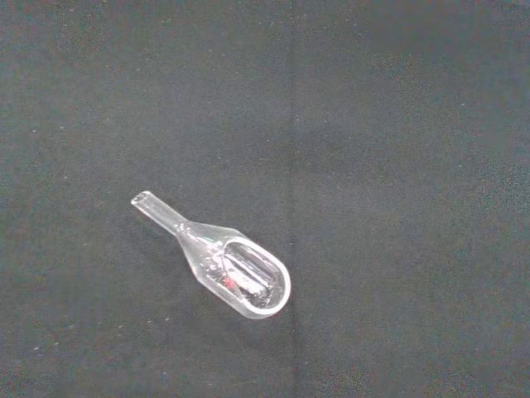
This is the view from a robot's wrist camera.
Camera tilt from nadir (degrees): 36 degrees
